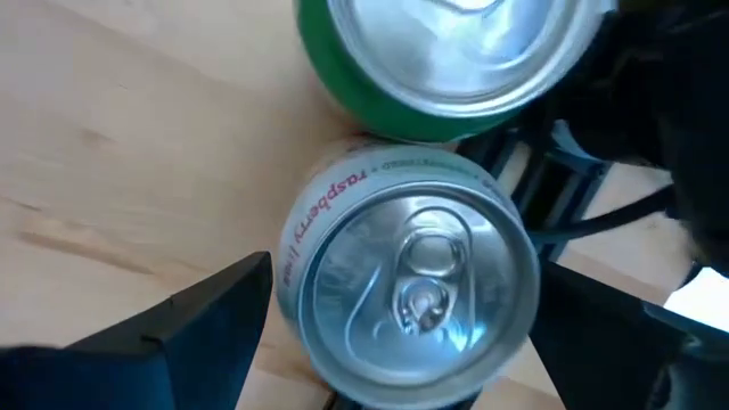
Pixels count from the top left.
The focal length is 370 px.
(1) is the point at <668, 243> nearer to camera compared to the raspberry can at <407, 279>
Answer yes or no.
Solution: No.
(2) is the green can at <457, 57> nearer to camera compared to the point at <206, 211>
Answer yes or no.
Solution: Yes.
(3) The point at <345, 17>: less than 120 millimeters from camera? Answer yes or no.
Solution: Yes.
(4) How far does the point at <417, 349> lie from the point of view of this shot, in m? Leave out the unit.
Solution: 0.091
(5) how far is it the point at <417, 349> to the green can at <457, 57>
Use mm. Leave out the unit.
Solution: 67
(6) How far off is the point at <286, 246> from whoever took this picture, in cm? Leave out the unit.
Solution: 9.1
